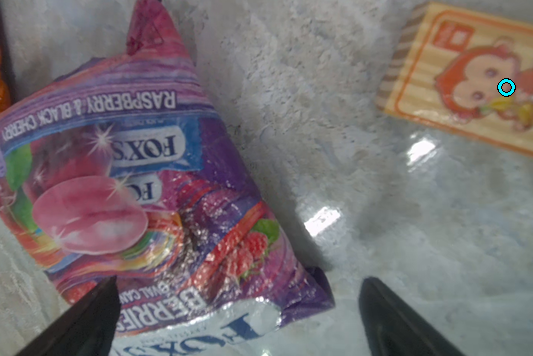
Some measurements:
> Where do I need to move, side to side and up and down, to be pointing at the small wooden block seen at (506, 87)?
72 mm right / 70 mm up
